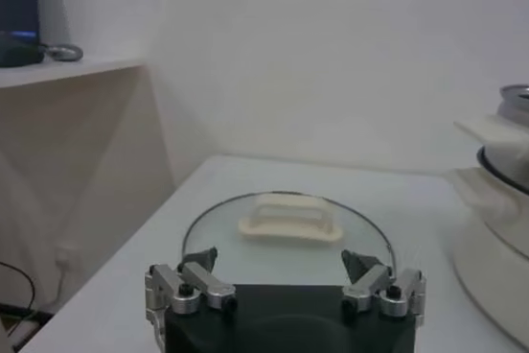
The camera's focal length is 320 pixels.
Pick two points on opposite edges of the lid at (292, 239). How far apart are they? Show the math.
Actual size ~ 28.6 cm
Edge pixels: (186, 237), (387, 241)
Size in pixels = sqrt((387 - 186)**2 + (241 - 237)**2) = 201 px
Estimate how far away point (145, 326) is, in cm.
31.6
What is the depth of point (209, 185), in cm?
59.1
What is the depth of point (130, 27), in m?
0.667
